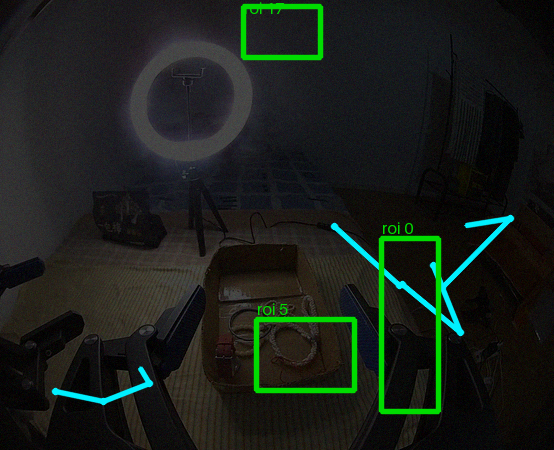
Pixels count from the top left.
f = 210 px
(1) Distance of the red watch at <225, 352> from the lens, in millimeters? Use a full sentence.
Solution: The red watch at <225, 352> is at a depth of 226 mm.
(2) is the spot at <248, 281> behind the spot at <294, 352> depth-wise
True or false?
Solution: True.
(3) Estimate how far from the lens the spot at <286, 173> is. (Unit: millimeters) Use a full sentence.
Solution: Looking through the camera, the spot at <286, 173> is about 1062 mm away.
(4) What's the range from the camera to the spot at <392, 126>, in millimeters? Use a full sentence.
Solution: The distance between the lens and the spot at <392, 126> is 1493 mm.
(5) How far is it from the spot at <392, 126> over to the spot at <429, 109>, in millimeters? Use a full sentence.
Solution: Measured in 3D, the distance from the spot at <392, 126> to the spot at <429, 109> is 494 mm.
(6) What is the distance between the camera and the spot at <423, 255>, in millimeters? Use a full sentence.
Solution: The z-distance from the camera to the spot at <423, 255> is 1035 mm.
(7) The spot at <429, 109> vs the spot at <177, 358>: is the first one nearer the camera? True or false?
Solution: False.
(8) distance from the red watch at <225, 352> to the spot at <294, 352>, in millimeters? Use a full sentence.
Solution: The vector from the red watch at <225, 352> to the spot at <294, 352> has a length of 111 mm.
